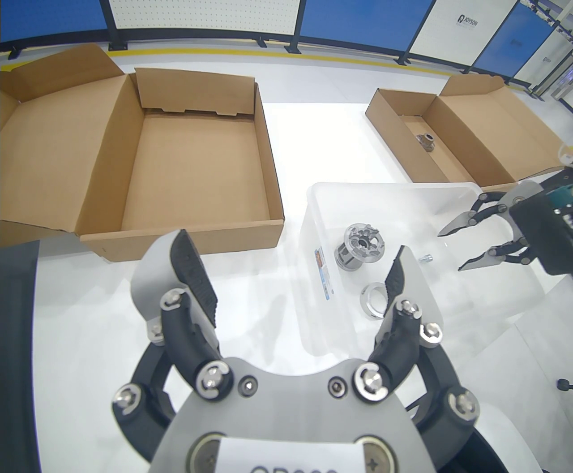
Operator: What's the camera's distance to the surface at <286, 169>?
Robot: 399 mm
Operator: How much farther from the camera is the surface at <168, 63> than the surface at <292, 263>?
Robot: 1054 mm
Operator: I need to know which of the surface at <272, 80> and the surface at <352, 369> is farther from the camera.
Robot: the surface at <272, 80>
Operator: What distance is the surface at <510, 157> from the camera at?
Robot: 452 mm
Operator: Distance of the surface at <294, 194> from the lens?
Robot: 376 mm
Operator: How much is the distance from the surface at <352, 369> to the surface at <294, 194>?
Robot: 334 mm
Operator: Between the surface at <272, 80> and the surface at <286, 169>, how far is it?
Robot: 1485 mm
Operator: Any idea how far the surface at <510, 157> is from the surface at <168, 63>?
Robot: 1867 mm
